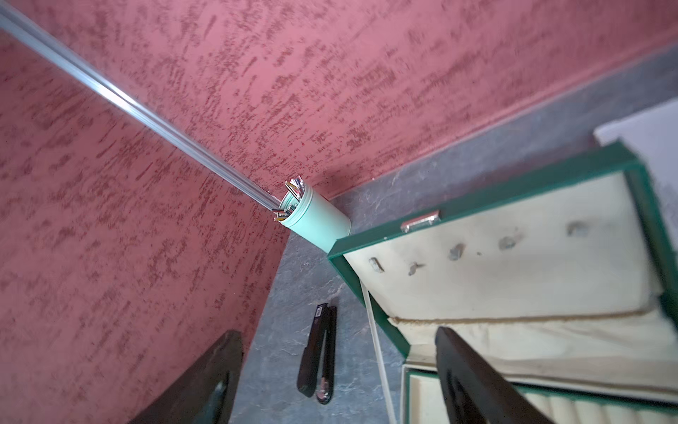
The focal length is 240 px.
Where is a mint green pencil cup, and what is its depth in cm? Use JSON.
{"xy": [319, 224], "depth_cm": 55.2}
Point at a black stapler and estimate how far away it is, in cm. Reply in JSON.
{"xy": [317, 352], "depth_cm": 42.3}
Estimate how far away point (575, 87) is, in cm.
37.9
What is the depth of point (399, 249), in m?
0.236
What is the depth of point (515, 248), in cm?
18.4
